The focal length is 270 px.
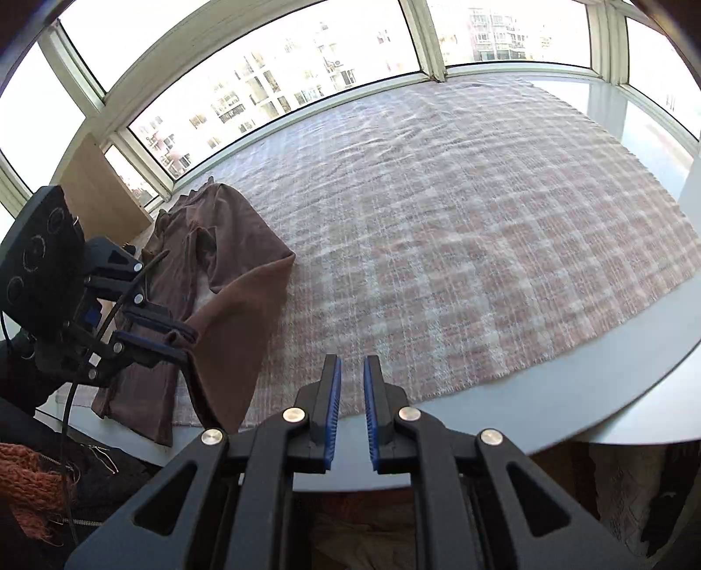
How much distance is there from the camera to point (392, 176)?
0.288 metres

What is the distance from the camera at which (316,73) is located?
17.66 inches

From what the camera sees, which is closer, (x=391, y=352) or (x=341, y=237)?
(x=391, y=352)

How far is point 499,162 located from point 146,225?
0.846 metres

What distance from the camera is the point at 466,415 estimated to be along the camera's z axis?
0.141 meters

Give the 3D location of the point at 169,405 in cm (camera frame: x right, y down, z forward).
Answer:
(-20.3, 12.8, 22.9)

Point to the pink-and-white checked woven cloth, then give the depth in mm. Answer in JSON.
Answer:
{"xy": [460, 245], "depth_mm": 205}

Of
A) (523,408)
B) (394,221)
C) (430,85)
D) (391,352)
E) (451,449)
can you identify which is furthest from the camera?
(430,85)

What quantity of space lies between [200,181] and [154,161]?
0.185 meters

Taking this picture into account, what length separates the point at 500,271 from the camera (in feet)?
0.592

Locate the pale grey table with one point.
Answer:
(570,408)

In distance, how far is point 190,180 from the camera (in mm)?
607

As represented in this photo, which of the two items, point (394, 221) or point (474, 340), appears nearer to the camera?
point (474, 340)

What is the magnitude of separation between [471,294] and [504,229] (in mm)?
71

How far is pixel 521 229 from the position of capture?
190 millimetres

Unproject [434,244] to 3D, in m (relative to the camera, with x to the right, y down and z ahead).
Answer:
(0.070, -0.039, 0.216)

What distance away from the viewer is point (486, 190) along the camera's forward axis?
0.742 feet

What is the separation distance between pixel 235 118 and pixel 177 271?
424 millimetres

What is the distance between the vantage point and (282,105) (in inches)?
19.95
